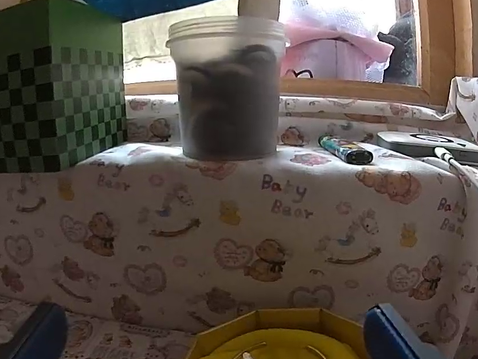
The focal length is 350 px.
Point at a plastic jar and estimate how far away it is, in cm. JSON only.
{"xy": [226, 58], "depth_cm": 23.2}
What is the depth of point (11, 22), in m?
0.202
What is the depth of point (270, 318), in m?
0.245
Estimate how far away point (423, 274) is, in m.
0.233
